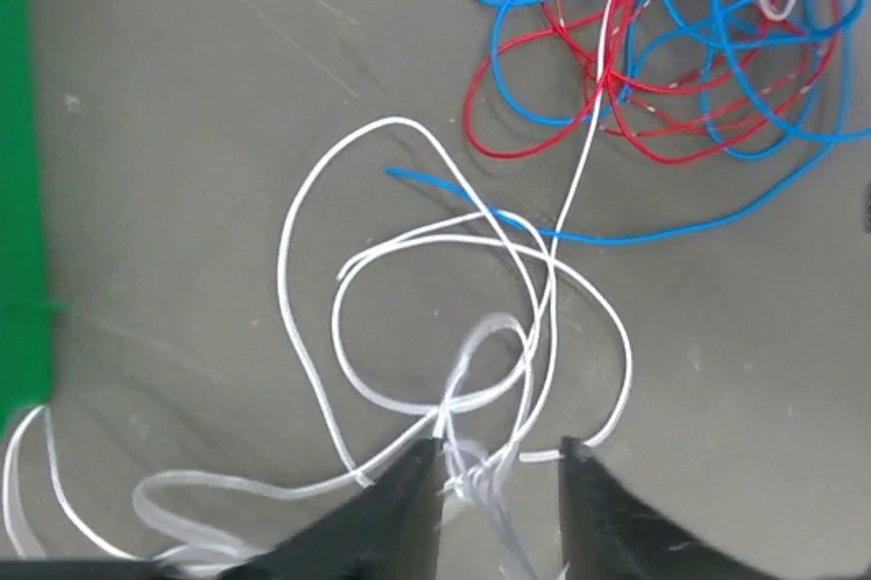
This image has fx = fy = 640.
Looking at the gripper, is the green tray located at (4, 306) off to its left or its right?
Pretty sure it's left.
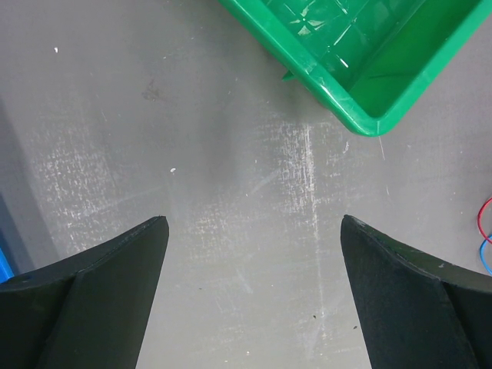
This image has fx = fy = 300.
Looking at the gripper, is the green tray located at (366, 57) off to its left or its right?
Pretty sure it's right.
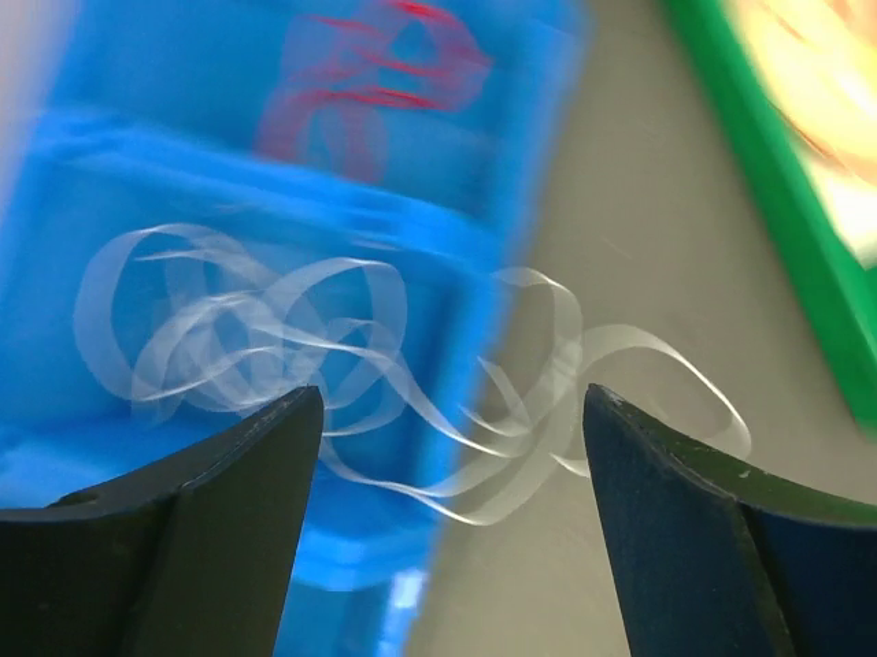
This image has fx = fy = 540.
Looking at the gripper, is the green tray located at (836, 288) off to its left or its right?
Pretty sure it's right.
